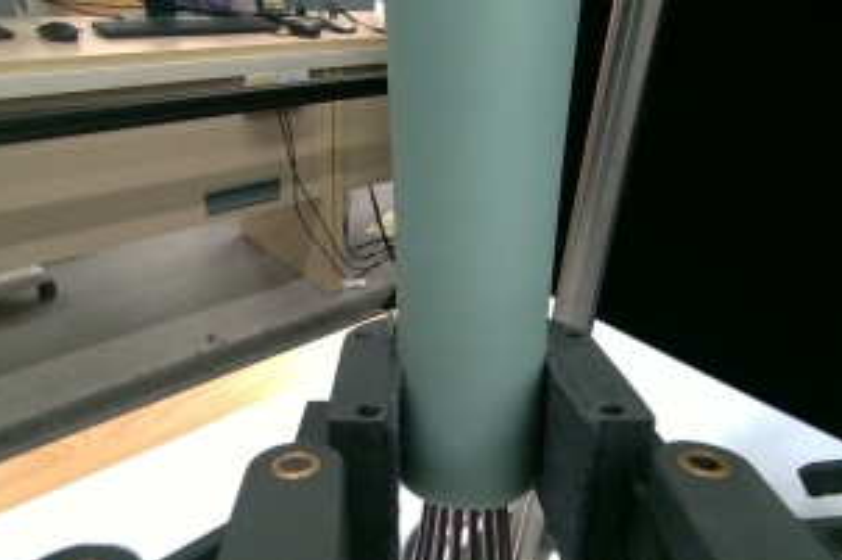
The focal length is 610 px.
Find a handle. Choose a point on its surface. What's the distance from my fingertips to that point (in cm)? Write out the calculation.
Where the fingertips would meet: at (453, 369), depth: about 11.2 cm
Handle: at (478, 235), depth: about 7.8 cm
Ahead = object depth - fingertip depth = 7.8 - 11.2 = -3.4 cm
Right of the fingertips: about 0.0 cm
Down from the fingertips: about -1.9 cm
Distance = sqrt(ahead^2 + right^2 + down^2) = sqrt((-3.4)^2 + 0.0^2 + (-1.9)^2) = 3.9 cm
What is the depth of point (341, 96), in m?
1.257
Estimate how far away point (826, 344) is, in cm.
106.7
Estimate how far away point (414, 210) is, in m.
0.080
